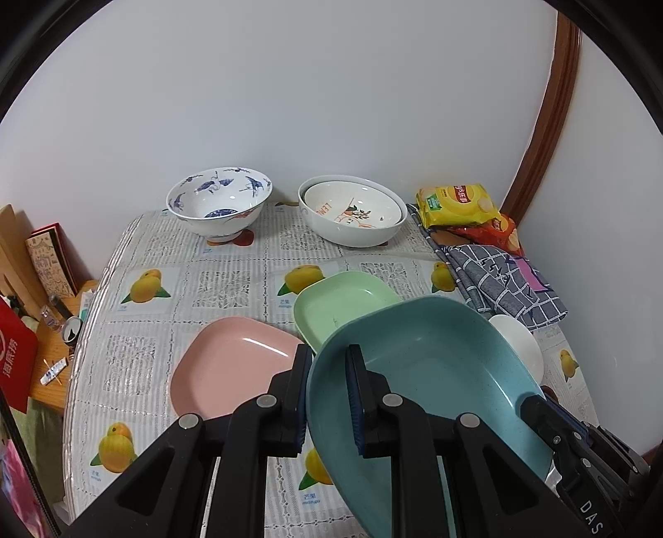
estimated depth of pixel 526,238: 594 mm
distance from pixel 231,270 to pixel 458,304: 320 mm
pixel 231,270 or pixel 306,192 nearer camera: pixel 231,270
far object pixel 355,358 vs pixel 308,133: pixel 308,133
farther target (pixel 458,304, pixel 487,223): pixel 487,223
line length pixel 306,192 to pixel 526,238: 662 mm
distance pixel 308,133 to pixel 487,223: 435 mm
